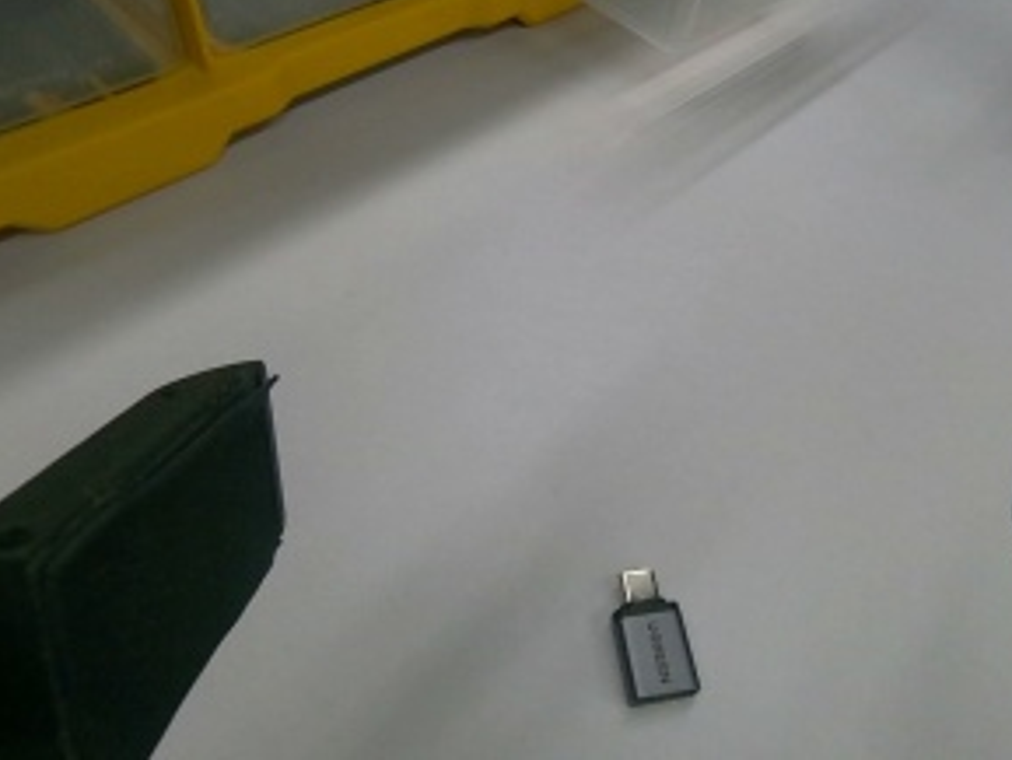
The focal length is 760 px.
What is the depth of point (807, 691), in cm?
16.0
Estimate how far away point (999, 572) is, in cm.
18.3
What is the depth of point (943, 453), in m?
0.204
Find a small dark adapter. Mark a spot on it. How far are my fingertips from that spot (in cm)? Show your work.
Where the fingertips would meet: at (632, 390), depth ~ 11.4 cm
Small dark adapter: at (653, 642), depth ~ 15.7 cm
Forward = object depth - fingertip depth = 15.7 - 11.4 = 4.3 cm
Right of the fingertips ~ 0.8 cm
Down from the fingertips ~ 5.5 cm
Total distance = sqrt(forward**2 + right**2 + down**2) = sqrt(4.3**2 + 0.8**2 + 5.5**2) = 7.0 cm
